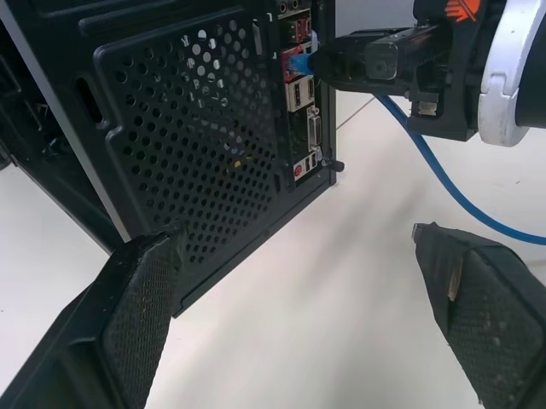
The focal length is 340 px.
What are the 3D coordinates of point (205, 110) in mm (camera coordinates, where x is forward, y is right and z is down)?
(181, -37, -52)

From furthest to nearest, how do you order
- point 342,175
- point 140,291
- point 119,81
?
point 342,175 > point 119,81 > point 140,291

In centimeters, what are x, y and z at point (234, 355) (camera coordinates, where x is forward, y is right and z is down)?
(20.0, -2.4, 9.0)

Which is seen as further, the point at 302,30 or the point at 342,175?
the point at 342,175

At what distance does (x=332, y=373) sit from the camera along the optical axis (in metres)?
0.187

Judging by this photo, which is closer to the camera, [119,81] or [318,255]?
[119,81]

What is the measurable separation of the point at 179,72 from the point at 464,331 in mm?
156

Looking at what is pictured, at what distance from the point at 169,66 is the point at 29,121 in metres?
0.314

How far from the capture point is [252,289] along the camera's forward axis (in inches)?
9.26

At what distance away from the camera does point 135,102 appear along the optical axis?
5.97 inches

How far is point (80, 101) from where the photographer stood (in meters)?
0.134

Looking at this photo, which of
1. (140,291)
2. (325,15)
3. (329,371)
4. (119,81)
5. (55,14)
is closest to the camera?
(140,291)

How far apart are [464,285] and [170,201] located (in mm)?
150

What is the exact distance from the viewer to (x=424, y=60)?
0.128 metres

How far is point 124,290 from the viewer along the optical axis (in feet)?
0.210

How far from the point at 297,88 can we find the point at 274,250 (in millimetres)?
120

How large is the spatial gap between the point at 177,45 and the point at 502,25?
0.430 ft

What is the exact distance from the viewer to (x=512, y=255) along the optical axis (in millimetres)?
70

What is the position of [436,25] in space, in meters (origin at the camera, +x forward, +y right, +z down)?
(0.125, 0.061, -0.068)

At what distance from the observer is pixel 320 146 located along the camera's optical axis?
28.0cm

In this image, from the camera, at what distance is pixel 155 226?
184mm

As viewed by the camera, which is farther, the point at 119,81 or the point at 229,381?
the point at 229,381

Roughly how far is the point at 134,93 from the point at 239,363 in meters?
0.157
